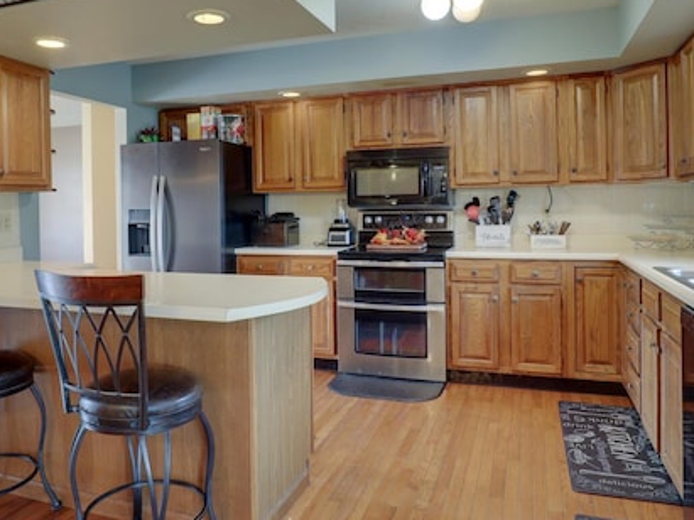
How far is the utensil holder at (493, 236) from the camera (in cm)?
432.4
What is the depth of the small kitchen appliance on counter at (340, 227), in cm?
473.0
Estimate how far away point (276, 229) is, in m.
4.832
